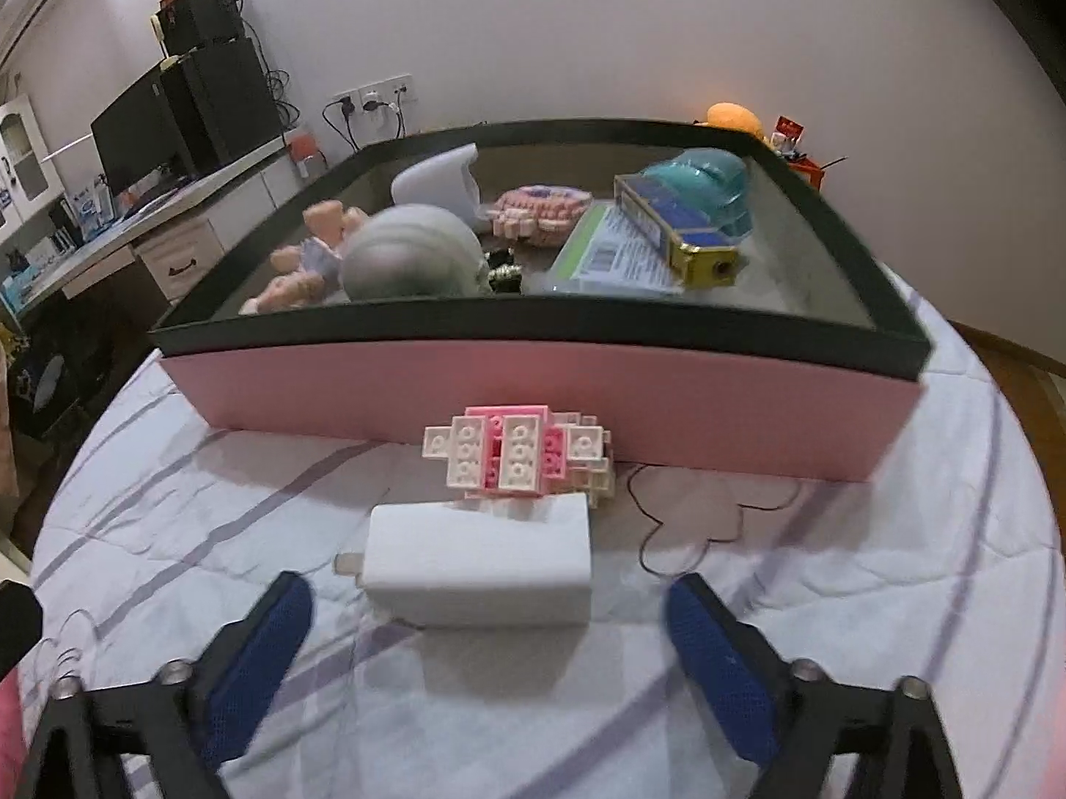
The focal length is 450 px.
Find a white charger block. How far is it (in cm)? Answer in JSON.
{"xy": [509, 561], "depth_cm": 8.8}
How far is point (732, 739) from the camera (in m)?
0.067
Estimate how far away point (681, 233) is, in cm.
12.6
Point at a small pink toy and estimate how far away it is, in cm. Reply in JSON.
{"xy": [542, 217], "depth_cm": 19.9}
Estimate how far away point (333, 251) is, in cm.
14.6
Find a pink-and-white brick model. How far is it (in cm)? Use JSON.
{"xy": [522, 448], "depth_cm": 9.2}
